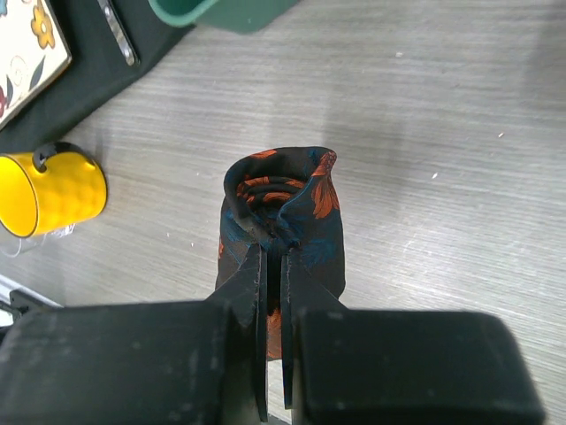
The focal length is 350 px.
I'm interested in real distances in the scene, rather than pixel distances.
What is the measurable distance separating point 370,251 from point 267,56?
0.601 ft

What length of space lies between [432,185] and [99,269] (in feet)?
1.36

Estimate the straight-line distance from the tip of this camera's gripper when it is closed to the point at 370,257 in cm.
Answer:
15.9

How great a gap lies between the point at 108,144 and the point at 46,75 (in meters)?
0.10

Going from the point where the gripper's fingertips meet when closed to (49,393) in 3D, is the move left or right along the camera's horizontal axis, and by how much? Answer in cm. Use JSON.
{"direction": "left", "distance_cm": 1.8}

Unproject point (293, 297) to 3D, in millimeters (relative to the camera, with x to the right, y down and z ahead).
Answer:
(2, 21, 85)

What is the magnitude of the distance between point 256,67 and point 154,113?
4.98 inches

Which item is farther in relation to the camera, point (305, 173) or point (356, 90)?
point (356, 90)

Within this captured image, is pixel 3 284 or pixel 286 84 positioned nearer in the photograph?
pixel 286 84

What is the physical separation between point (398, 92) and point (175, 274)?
29.6cm

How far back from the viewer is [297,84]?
0.926ft

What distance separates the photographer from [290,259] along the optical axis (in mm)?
122

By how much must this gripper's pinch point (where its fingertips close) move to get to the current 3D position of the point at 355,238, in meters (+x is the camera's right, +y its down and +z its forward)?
(0.062, 0.004, 0.141)

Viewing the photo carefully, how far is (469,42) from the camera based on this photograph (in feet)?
0.74

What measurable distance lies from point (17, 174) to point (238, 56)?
9.94 inches

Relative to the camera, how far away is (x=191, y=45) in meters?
0.32

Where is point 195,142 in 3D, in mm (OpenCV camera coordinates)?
(-88, -68, 340)

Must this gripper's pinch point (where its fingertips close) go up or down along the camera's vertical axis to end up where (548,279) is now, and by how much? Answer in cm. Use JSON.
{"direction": "down", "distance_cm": 2.8}

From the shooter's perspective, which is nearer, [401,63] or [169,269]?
[401,63]

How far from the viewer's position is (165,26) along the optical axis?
0.31 metres

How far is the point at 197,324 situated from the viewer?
0.04 metres

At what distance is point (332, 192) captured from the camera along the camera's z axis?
6.39 inches

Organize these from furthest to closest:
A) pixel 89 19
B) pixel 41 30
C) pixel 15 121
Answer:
pixel 15 121, pixel 41 30, pixel 89 19

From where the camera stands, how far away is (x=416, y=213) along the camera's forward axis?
0.867ft

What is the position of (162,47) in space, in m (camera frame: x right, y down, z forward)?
(-0.114, -0.154, 0.322)

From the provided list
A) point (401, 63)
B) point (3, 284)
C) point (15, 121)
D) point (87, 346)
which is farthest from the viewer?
point (3, 284)

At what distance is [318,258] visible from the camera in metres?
0.16
